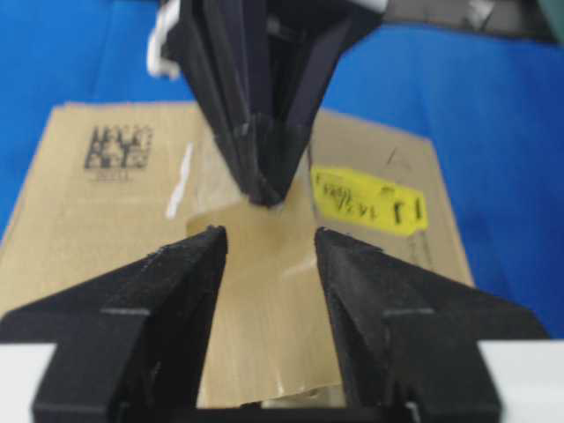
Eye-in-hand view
In this image, the depth of pixel (107, 37) is roughly 53.4 centimeters.
Of pixel (131, 81) and pixel (264, 397), the camera is closer to pixel (264, 397).
The distance between the camera and pixel (474, 256) comes out to 41.3 centimeters.
